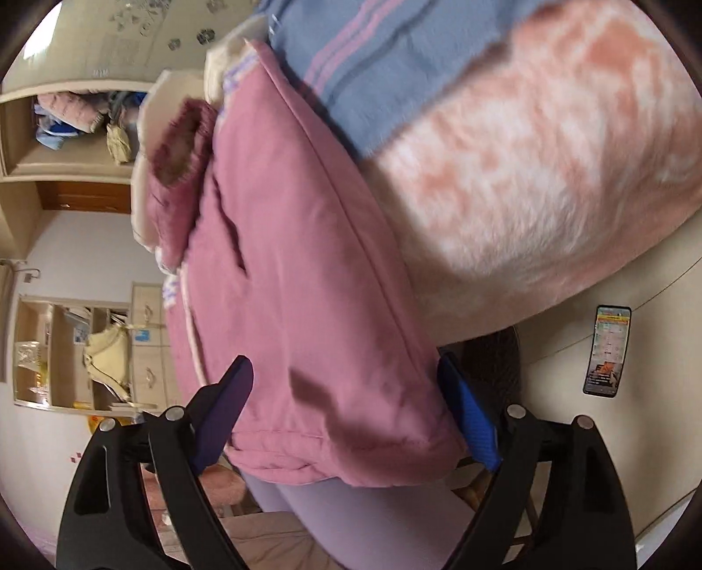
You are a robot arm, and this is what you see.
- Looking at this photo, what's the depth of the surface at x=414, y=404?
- ~0.089 m
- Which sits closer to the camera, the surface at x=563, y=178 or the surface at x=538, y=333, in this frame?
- The surface at x=563, y=178
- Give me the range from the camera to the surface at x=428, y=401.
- ~0.091 m
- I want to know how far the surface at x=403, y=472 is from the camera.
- ~0.082 m
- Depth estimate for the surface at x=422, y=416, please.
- ~0.088 m
